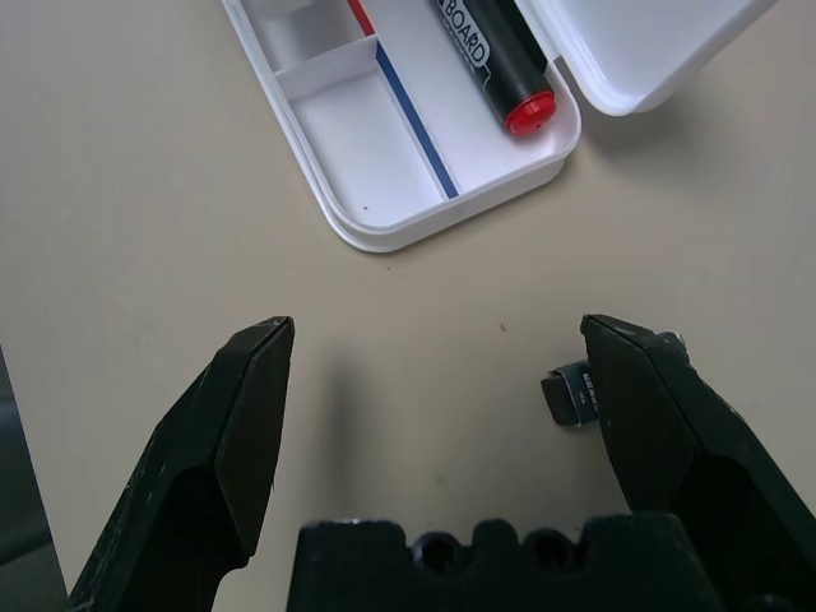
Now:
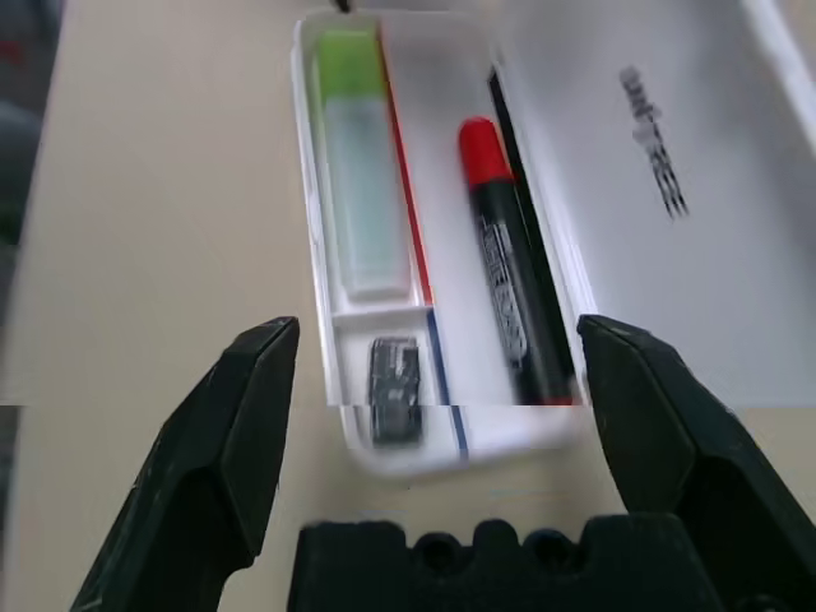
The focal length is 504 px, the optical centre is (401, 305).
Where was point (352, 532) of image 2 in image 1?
on the gripper
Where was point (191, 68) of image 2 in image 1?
out of view
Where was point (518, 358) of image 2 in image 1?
[484, 67]
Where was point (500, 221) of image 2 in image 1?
out of view
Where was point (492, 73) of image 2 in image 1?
out of view
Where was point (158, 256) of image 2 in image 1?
[83, 83]
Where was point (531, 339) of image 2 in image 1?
[492, 41]
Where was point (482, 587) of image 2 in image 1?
on the gripper
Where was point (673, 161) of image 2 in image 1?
out of view
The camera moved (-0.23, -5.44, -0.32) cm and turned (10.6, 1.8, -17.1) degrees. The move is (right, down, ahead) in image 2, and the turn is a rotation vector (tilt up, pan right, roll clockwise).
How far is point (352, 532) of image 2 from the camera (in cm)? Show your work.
Same point in image 1: it moves with the camera, so can't triangulate
Depth ≈ 6.1 cm
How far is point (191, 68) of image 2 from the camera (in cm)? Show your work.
Same point in image 1: out of view, so can't triangulate
Depth ≈ 20.9 cm
